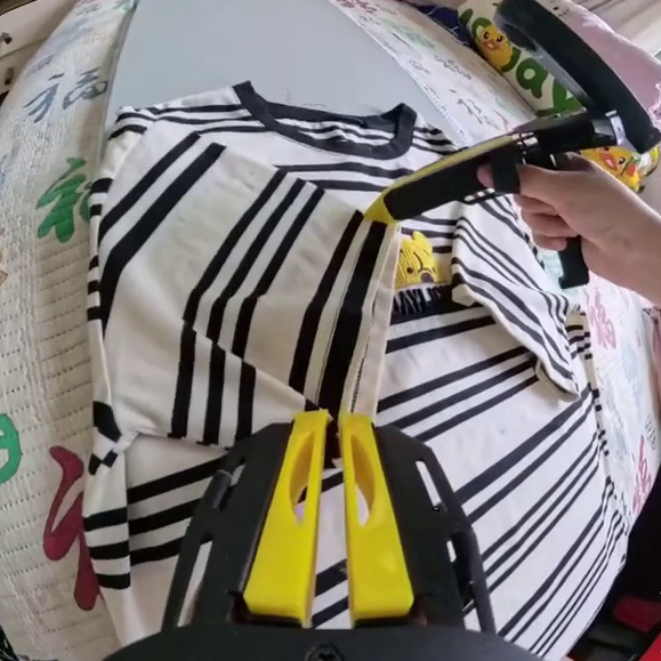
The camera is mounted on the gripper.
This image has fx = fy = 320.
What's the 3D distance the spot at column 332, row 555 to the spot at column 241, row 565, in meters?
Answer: 0.118 m.
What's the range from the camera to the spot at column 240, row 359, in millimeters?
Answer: 201 mm.
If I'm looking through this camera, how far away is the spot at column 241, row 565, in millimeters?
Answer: 57 mm.
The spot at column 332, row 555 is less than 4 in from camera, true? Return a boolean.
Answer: False
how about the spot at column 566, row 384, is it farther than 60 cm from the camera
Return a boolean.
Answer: False
